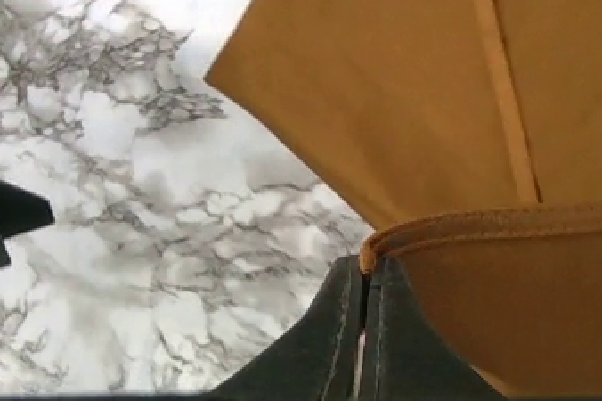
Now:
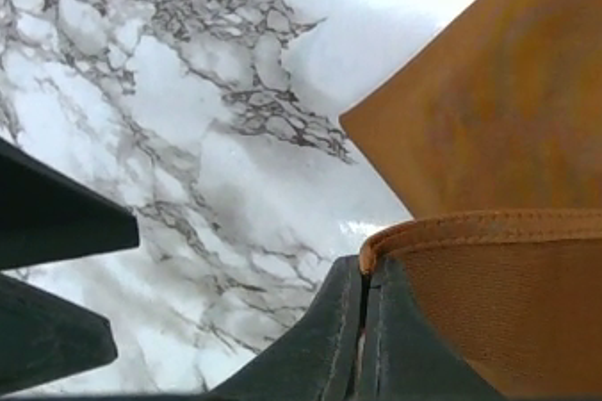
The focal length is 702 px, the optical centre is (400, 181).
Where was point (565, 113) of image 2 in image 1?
[335, 17]
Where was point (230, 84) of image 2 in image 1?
[143, 99]
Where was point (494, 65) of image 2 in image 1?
[284, 3]
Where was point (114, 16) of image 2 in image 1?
[64, 88]
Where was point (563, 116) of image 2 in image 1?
[334, 20]
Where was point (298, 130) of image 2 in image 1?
[190, 111]
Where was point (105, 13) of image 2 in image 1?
[58, 88]
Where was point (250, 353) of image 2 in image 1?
[188, 293]
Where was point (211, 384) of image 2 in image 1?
[165, 332]
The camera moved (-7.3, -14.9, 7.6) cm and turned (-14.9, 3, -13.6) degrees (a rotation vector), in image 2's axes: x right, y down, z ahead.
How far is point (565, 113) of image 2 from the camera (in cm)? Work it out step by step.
In image 1: (335, 17)
Lens distortion: small
Without the rotation = (335, 17) rotated by (14.9, -3, 13.6) degrees = (357, -210)
Disparity in y = -210 - 113 = -323 px
Pixels from centre = -210 - 181 = -391 px
Depth = (focal length * move down - pixels from centre * move ahead) / disparity = (702 * (-14.9) - (-391) * 7.6) / (-323) = (-10459.8 - (-2971.6)) / (-323) = -7488.2 / (-323) = 23.2 cm
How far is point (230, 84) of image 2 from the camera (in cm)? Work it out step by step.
In image 1: (143, 99)
Lens distortion: small
Without the rotation = (143, 99) rotated by (14.9, -3, 13.6) degrees = (130, -170)
Disparity in y = -170 - 84 = -254 px
Pixels from centre = -170 - 181 = -351 px
Depth = (focal length * move down - pixels from centre * move ahead) / disparity = (702 * (-14.9) - (-351) * 7.6) / (-254) = (-10459.8 - (-2667.6)) / (-254) = -7792.2 / (-254) = 30.7 cm
